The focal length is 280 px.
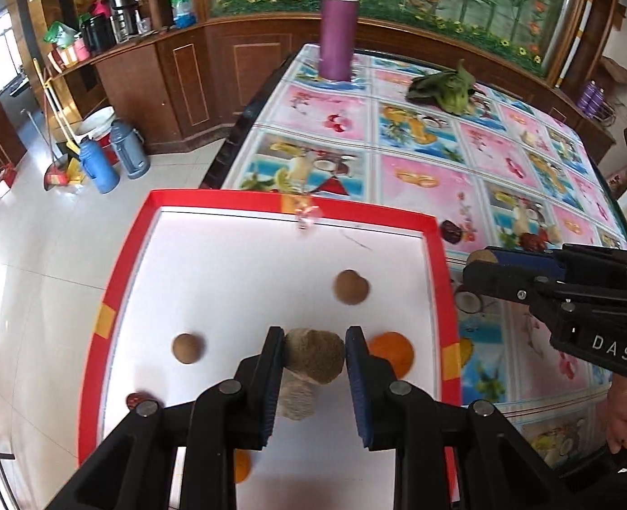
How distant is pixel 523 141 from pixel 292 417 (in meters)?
0.596

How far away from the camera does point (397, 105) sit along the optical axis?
1.301 ft

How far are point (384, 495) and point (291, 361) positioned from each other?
137 millimetres

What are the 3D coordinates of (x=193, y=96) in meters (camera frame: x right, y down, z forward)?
(-0.625, -0.838, 1.190)

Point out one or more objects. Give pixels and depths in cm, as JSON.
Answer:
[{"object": "tablecloth", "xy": [411, 184], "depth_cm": 30.0}, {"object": "red-rimmed tray", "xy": [114, 286], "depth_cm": 18.0}, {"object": "rough brown fruit", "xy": [313, 355], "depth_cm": 10.7}]

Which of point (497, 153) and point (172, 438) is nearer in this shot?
point (172, 438)

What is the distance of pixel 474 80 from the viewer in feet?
1.217

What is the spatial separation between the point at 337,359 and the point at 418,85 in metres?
0.448

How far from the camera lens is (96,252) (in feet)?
3.490

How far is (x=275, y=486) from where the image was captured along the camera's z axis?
13.5cm

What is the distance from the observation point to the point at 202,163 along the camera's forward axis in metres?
1.374

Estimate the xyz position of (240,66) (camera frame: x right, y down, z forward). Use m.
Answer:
(-0.362, -0.942, 1.122)

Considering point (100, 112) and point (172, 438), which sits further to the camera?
point (100, 112)

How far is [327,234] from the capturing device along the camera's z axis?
0.793 feet

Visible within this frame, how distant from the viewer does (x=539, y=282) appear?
9.8 cm

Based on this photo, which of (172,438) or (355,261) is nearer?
(172,438)

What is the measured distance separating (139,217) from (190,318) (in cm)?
10.2

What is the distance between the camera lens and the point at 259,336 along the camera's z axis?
0.624 feet
